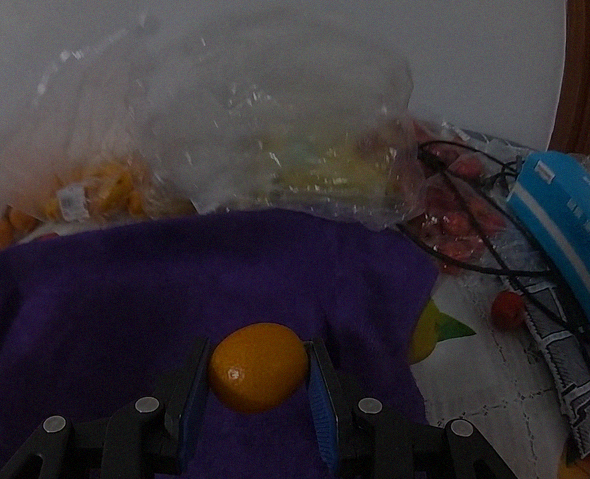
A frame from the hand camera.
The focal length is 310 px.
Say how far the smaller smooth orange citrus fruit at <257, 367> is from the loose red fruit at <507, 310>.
16.8 cm.
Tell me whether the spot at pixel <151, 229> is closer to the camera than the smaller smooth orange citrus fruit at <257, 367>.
Nope.
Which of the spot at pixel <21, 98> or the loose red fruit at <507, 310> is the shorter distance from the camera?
The loose red fruit at <507, 310>.
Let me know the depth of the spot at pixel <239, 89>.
17.1 cm.
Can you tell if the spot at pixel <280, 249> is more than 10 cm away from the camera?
Yep.
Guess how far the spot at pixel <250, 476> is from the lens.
11.9 cm.
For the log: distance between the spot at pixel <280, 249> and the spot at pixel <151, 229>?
9.7 cm.
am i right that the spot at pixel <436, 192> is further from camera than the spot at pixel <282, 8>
Nope.
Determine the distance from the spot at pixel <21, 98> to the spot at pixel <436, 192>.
50.2 cm.
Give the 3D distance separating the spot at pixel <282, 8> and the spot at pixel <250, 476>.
38.4 cm.
